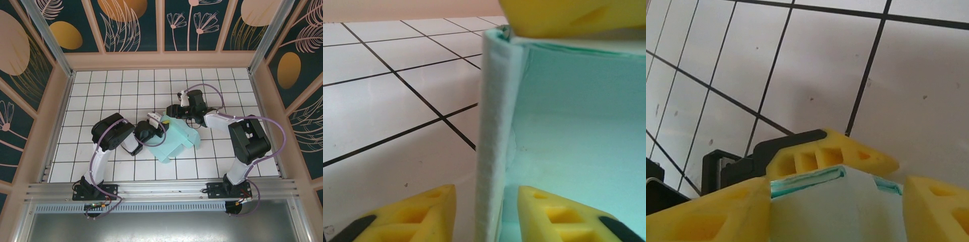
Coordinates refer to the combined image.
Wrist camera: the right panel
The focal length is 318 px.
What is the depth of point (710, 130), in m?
0.327
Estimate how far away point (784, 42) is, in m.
0.273
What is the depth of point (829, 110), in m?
0.223
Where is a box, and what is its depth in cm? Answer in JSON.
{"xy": [832, 219], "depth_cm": 8.0}
